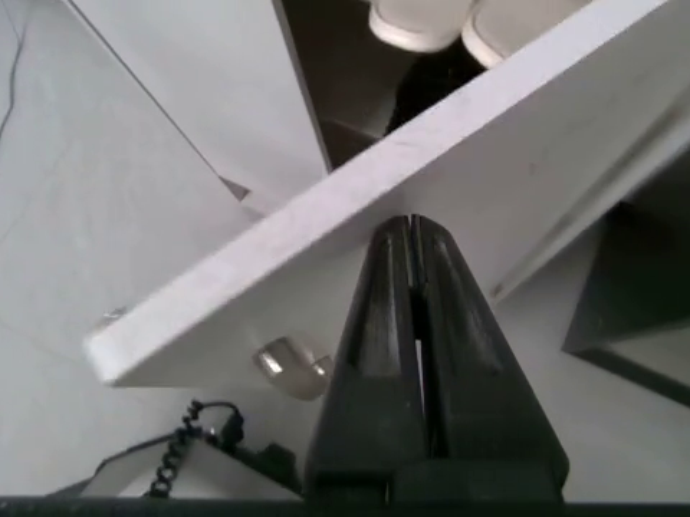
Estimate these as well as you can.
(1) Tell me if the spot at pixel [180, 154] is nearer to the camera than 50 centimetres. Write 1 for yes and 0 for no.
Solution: 0
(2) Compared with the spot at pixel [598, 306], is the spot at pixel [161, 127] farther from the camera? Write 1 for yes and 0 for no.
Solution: 1
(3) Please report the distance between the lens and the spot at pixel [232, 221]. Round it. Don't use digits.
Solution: One hundred five centimetres.
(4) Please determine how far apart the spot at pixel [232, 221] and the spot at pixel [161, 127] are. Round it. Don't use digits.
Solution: Thirty-one centimetres.
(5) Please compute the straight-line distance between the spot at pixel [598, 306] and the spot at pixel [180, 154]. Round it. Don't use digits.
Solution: Ninety-five centimetres.
